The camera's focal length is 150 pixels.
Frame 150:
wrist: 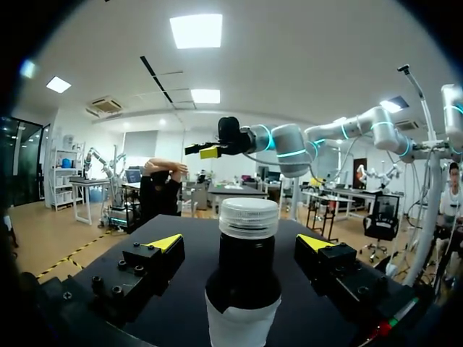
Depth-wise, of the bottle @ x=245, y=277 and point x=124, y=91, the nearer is the bottle @ x=245, y=277.
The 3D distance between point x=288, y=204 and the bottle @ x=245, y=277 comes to 3.99 m.
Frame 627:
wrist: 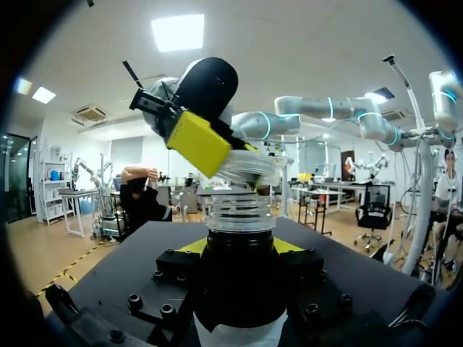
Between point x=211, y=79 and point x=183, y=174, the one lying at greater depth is point x=183, y=174.
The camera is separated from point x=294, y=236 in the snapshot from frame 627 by 0.49 m.
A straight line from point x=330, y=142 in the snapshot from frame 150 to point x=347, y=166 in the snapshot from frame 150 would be 0.97 m long.
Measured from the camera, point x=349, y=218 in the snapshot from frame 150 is 3.39 m away.
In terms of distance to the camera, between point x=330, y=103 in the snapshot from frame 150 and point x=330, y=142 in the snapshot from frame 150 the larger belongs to point x=330, y=142 in the snapshot from frame 150.
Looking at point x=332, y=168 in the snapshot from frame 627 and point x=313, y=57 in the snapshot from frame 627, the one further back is point x=332, y=168 in the snapshot from frame 627.
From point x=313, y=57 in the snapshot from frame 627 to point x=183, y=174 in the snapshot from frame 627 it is 3.69 m.
